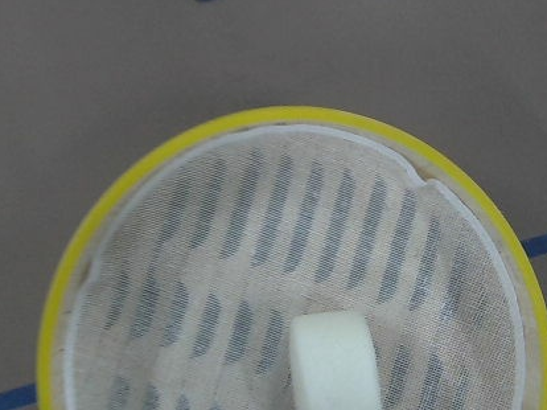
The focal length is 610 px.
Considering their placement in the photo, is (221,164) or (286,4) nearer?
(221,164)

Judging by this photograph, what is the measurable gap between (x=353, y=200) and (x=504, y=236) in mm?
69

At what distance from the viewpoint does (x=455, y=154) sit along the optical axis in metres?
0.318

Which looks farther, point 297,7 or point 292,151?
point 297,7

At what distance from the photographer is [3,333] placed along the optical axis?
1.022ft

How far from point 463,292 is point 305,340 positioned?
78 mm

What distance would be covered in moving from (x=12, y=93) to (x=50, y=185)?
0.171ft

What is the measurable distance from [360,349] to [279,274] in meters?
0.052

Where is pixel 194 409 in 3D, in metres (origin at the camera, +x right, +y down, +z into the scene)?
(-0.036, 0.093, 0.286)

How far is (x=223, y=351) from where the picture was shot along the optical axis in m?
0.288

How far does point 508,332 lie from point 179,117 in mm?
190

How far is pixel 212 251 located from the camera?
11.37 inches

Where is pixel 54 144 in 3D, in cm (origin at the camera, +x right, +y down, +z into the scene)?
(-11.1, -3.1, 31.5)

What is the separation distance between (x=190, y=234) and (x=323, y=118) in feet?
0.268

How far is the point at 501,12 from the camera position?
0.320 metres

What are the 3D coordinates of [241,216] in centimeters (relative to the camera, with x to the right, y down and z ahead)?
(-1.5, 0.5, 28.9)

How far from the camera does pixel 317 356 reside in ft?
0.856

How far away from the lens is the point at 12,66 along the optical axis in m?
0.317

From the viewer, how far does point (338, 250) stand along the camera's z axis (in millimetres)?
290

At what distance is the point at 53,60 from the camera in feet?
1.041
